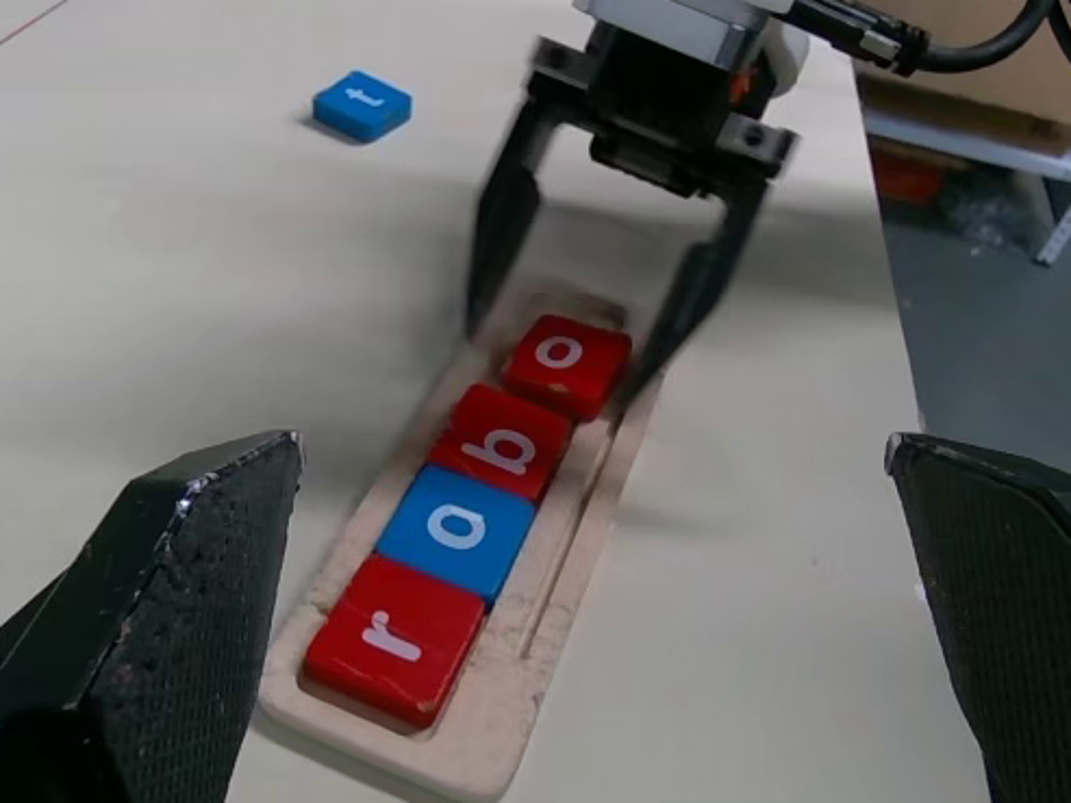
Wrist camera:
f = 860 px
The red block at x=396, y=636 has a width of 1.3 inches.
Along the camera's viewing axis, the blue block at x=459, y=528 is 8.8 inches out.
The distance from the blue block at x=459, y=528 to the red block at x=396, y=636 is 1.4 inches.
